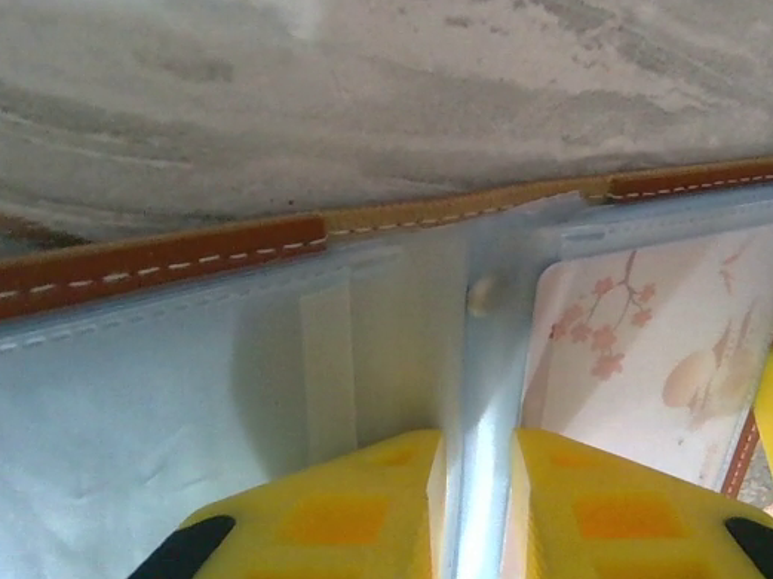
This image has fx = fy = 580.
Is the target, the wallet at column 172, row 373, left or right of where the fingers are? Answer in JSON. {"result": "left"}
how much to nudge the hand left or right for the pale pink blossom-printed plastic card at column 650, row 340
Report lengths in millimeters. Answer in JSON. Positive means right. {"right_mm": 27}
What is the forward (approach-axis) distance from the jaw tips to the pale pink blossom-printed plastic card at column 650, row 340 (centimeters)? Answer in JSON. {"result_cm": 0.9}
